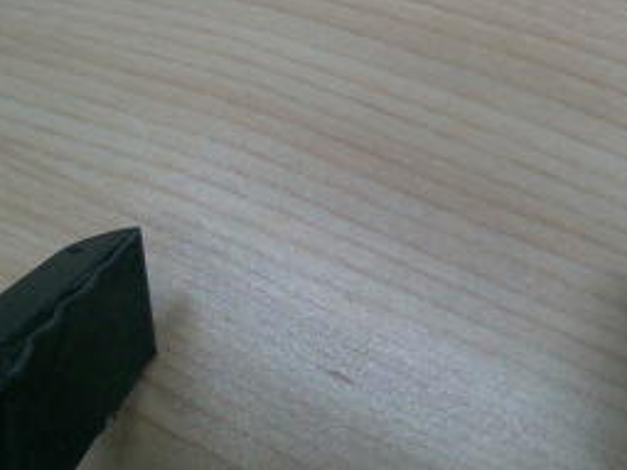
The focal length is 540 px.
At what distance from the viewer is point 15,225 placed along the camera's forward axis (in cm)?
11.2

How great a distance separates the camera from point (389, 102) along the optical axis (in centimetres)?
11.9

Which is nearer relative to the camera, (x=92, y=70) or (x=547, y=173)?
(x=547, y=173)

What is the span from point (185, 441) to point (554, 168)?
0.088m

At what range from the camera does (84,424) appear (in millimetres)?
68

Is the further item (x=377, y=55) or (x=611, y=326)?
(x=377, y=55)

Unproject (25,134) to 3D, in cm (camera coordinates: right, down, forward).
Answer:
(-6.3, -2.2, 12.2)

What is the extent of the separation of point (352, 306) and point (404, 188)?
27 millimetres

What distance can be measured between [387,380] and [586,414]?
34mm

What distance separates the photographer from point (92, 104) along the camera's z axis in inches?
4.90

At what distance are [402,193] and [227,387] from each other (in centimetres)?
5.0

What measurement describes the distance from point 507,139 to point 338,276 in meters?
0.048

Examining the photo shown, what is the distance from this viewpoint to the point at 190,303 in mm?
102

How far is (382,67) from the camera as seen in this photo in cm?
12.3

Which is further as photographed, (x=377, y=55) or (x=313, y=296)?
(x=377, y=55)

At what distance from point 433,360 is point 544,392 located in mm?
20

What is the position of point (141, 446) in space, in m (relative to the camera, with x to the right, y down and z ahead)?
(-0.028, 0.035, 0.093)

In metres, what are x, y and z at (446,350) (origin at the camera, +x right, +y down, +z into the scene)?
(0.024, 0.021, 0.095)

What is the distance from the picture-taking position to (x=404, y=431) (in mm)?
90

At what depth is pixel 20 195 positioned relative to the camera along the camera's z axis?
0.378 ft

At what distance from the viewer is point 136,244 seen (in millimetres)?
79
